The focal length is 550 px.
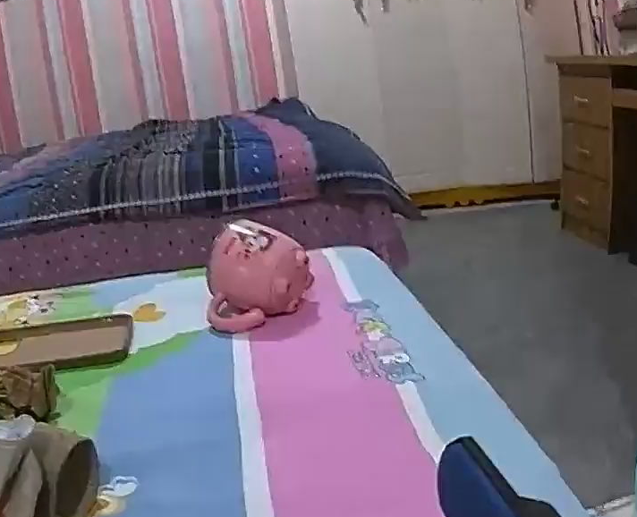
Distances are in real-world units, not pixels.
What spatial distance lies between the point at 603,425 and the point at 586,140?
4.457ft

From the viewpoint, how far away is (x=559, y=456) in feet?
3.201

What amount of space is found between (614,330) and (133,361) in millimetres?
1429

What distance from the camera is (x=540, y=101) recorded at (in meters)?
2.692

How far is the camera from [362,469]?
0.289 m

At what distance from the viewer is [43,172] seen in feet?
4.754

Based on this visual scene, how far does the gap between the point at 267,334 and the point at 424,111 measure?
7.856 feet

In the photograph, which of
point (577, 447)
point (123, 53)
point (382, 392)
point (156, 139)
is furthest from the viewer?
point (123, 53)

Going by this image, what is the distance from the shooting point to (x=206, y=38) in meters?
2.971

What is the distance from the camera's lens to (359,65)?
253.6 cm

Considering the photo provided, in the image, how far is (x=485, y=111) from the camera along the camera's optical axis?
2677 millimetres

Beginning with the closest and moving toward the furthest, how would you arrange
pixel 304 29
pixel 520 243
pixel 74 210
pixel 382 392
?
pixel 382 392 → pixel 74 210 → pixel 520 243 → pixel 304 29

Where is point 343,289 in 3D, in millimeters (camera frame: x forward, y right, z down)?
(522, 24, 29)

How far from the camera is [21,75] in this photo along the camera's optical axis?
2847 millimetres

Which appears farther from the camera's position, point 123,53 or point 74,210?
point 123,53

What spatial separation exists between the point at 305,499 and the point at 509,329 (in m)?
1.346

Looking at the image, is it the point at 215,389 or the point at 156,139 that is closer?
the point at 215,389

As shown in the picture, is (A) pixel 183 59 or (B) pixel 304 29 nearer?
(B) pixel 304 29

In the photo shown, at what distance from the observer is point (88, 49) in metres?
2.875

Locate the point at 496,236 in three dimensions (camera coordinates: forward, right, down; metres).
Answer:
(2.263, 0.760, -0.096)

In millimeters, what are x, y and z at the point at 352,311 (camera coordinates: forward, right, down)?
(478, 30, 46)

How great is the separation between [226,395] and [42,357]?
183mm

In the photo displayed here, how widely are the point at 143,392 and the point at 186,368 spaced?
4.3 cm
